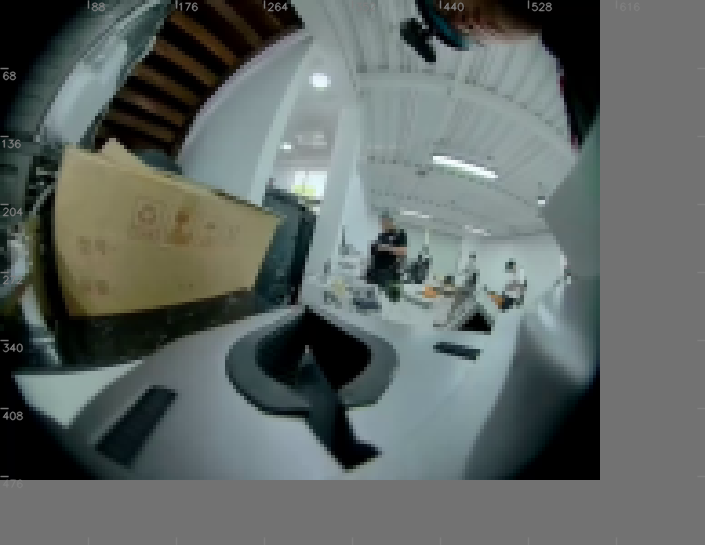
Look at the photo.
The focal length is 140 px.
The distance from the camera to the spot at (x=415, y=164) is 2.17 metres.
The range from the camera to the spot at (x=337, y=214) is 1.27 metres.
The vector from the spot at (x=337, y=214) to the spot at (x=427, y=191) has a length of 3.62 metres.
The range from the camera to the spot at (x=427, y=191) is 2.93 metres.
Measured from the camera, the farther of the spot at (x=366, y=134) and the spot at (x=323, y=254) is the spot at (x=366, y=134).
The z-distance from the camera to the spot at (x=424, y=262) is 3.57 metres.
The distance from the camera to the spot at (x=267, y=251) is 0.93 metres.
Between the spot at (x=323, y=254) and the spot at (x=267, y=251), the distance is 0.58 metres.
